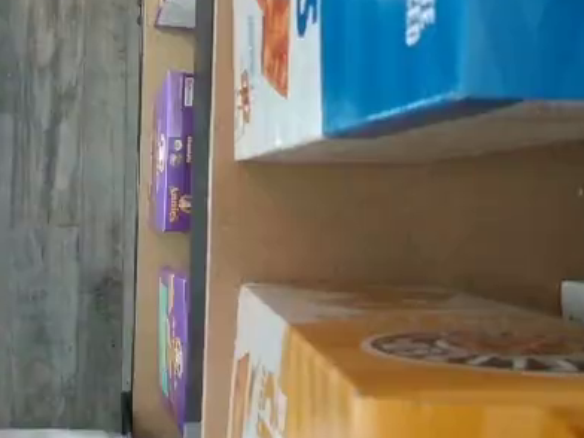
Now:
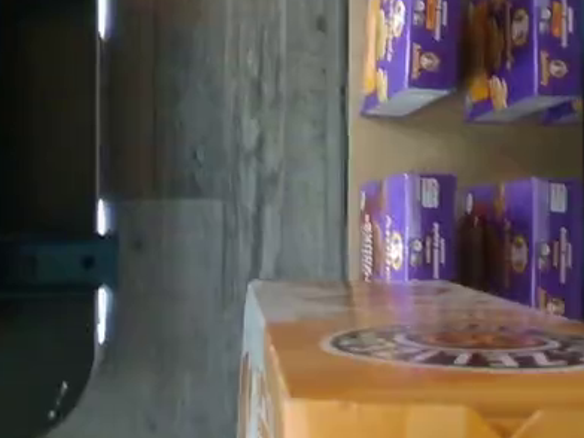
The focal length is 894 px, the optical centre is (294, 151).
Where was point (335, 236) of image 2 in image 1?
[134, 153]
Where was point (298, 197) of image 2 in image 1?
[95, 113]
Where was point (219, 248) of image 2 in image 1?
[9, 164]
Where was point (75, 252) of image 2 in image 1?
out of view
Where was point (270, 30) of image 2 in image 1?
out of view
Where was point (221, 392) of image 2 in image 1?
[8, 311]
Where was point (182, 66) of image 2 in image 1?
out of view
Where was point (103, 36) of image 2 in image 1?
out of view
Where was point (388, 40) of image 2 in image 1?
out of view
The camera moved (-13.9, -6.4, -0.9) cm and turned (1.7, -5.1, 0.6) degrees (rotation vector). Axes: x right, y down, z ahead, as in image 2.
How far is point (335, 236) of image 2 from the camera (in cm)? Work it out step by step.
Same point in image 1: (134, 153)
Lens distortion: small
Without the rotation = (134, 153) rotated by (-1.7, 5.1, -0.6) degrees = (215, 181)
Disparity in x = 215 − 335 = -120 px
Pixels from centre = 215 − 294 = -79 px
Depth = (focal length × move right − pixels from centre × move ahead) / disparity = (894 × (-13.9) − (-79) × (-0.9)) / (-120) = (-12426.6 − 71.1) / (-120) = -12497.7 / (-120) = 104.1 cm
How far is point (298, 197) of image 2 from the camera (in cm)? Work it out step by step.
Same point in image 1: (95, 113)
Lens distortion: small
Without the rotation = (95, 113) rotated by (-1.7, 5.1, -0.6) degrees = (177, 142)
Disparity in x = 177 − 298 = -121 px
Pixels from centre = 177 − 294 = -117 px
Depth = (focal length × move right − pixels from centre × move ahead) / disparity = (894 × (-13.9) − (-117) × (-0.9)) / (-121) = (-12426.6 − 105.3) / (-121) = -12531.9 / (-121) = 103.6 cm
